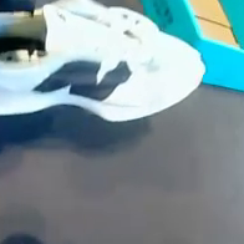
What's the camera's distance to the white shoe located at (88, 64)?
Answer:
Approximately 244 mm.
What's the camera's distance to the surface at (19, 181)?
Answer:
Approximately 367 mm.
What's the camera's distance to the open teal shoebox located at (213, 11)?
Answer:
Approximately 707 mm.
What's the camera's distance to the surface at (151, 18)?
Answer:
Approximately 567 mm.
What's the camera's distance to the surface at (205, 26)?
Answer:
Approximately 661 mm.
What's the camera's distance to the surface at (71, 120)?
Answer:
Approximately 433 mm.
